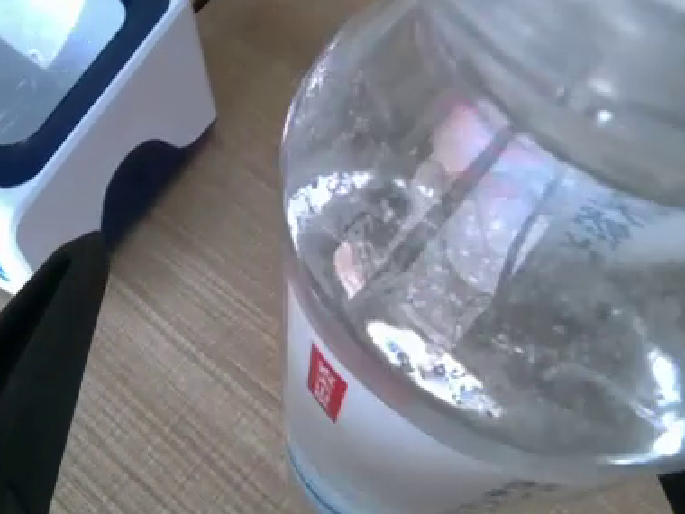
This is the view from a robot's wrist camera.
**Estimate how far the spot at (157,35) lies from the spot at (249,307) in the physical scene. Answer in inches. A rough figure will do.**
about 4 inches

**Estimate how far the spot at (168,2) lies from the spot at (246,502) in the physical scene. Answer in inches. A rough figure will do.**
about 7 inches

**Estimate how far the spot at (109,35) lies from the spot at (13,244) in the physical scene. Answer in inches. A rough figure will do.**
about 3 inches

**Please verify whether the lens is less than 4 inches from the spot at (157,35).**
nope

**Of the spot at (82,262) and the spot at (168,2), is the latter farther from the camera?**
yep

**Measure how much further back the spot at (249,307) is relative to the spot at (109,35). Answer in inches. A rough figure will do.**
about 1 inch

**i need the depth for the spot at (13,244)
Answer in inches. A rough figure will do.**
about 7 inches

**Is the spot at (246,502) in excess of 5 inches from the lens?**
yep

